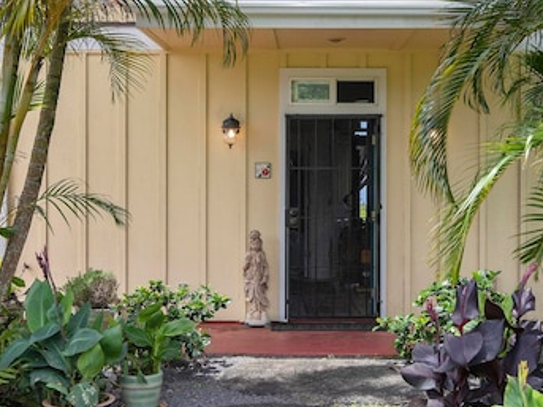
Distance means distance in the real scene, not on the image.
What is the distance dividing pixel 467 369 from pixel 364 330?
4.10 meters

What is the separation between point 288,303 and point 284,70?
2.54m

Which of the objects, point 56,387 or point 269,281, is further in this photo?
point 269,281

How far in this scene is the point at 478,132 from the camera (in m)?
7.75

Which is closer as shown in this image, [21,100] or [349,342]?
[21,100]

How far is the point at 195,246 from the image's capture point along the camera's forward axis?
7.97m

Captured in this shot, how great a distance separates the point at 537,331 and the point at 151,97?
5.27 metres

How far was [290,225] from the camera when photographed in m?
7.86

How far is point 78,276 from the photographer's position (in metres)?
7.69

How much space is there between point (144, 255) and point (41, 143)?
2.87m

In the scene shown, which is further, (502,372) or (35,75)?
(35,75)

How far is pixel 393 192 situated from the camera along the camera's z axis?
775 centimetres

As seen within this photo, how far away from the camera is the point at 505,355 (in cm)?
371

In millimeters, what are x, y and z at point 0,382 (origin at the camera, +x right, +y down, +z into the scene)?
(-1565, 1034, 4325)

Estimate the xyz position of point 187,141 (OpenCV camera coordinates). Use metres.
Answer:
(-0.91, -0.68, 7.91)

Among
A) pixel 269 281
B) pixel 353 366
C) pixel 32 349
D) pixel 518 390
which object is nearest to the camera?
pixel 518 390

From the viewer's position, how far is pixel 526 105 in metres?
6.39

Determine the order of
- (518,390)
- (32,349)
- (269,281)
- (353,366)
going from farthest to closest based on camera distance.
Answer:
(269,281)
(353,366)
(32,349)
(518,390)

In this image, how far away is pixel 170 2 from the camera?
19.1ft

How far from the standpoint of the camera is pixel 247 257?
7.61 meters

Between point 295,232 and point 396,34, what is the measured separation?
2.42 meters

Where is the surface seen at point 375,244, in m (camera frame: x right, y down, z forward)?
(1.15, 0.45, 7.87)

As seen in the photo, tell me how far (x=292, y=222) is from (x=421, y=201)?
4.69 feet
